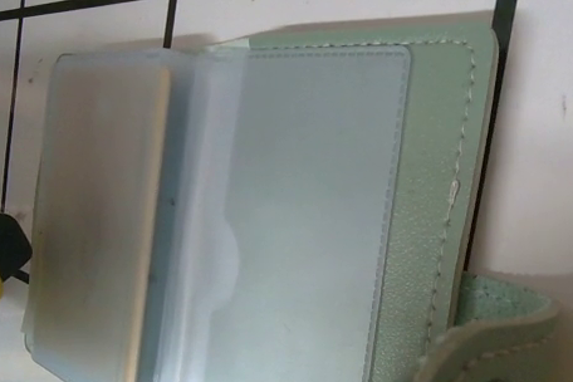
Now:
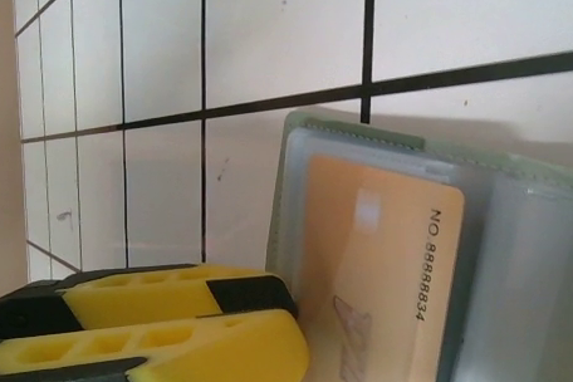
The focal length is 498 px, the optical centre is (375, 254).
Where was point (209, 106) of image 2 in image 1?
[28, 3]
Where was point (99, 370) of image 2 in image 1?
out of view
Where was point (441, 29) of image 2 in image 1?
out of view
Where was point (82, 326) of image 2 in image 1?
out of view
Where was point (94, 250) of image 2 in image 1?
out of view
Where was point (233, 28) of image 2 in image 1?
out of view
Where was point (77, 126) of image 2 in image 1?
out of view
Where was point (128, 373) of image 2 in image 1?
out of view
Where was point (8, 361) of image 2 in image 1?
out of view
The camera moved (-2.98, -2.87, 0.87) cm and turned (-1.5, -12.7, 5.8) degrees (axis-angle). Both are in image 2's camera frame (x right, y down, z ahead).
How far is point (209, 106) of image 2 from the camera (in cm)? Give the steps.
In image 1: (28, 3)
Lens distortion: small
Without the rotation = (28, 3) rotated by (1.5, 12.7, -5.8) degrees = (149, 45)
Disparity in y = 45 − 106 = -61 px
Pixels from centre = 45 − 254 = -209 px
Depth = (focal length × move down − pixels from centre × move ahead) ÷ disparity = (498 × (-2.87) − (-209) × 0.87) ÷ (-61) = (-1429.26 − (-181.83)) ÷ (-61) = -1247.43 ÷ (-61) = 20.4 cm
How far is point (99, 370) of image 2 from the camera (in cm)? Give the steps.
In image 1: out of view, so can't triangulate
Estimated depth ≈ 9.1 cm
